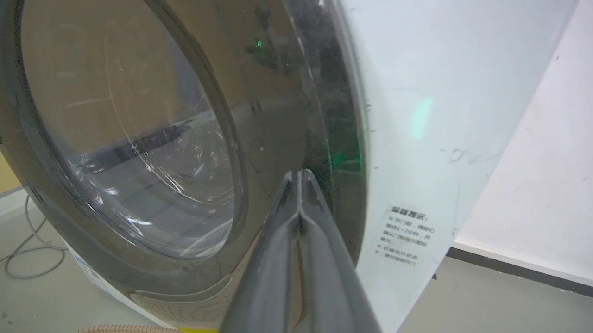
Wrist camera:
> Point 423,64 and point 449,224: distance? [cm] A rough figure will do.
10 cm
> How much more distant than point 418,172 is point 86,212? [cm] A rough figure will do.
17 cm
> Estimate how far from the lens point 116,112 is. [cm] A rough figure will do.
27 cm
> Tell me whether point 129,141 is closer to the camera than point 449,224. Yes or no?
no
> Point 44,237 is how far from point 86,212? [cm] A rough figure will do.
65 cm
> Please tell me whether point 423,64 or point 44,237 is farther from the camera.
point 44,237
